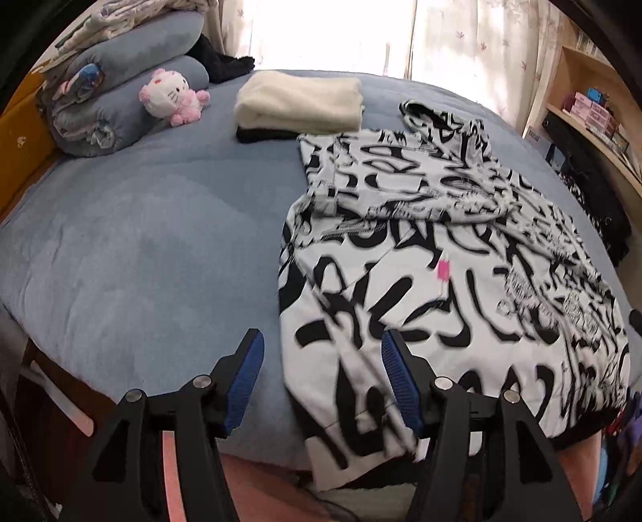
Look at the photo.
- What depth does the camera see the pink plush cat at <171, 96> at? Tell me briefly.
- About 456 millimetres from the camera.
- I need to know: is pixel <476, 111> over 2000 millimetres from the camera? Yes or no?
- No.
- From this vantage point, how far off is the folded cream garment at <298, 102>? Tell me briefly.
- Its depth is about 419 millimetres.
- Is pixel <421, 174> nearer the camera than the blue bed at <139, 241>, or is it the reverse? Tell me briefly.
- The closer one is the blue bed at <139, 241>.
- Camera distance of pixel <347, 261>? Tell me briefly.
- Depth: 254 millimetres.
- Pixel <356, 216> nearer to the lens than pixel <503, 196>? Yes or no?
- Yes.
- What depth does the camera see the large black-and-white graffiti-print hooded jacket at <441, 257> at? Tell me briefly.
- That's 269 millimetres.
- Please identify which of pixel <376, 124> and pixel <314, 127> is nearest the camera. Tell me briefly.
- Looks like pixel <314, 127>.
